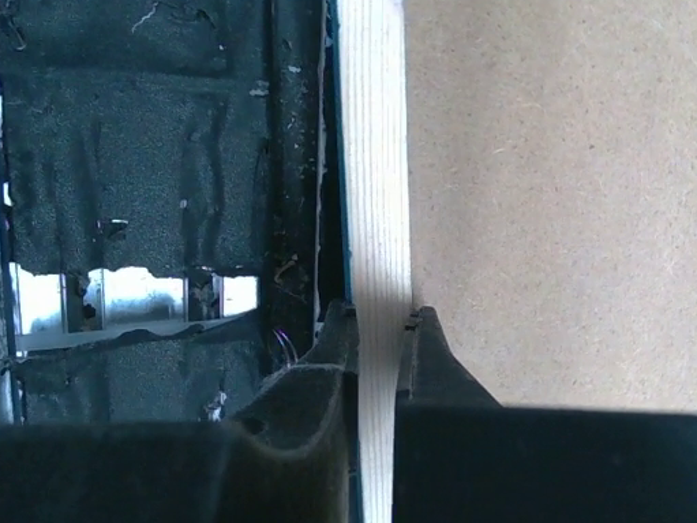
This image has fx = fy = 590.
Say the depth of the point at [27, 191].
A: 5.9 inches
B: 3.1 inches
A
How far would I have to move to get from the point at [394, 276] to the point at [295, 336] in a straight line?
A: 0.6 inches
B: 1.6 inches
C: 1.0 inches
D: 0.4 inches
B
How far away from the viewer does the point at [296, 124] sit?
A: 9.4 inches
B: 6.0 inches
B
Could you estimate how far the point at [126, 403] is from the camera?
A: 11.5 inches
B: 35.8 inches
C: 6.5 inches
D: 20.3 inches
C
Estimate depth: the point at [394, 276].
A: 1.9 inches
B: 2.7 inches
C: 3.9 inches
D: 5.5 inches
D
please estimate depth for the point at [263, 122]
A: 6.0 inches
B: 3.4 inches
A
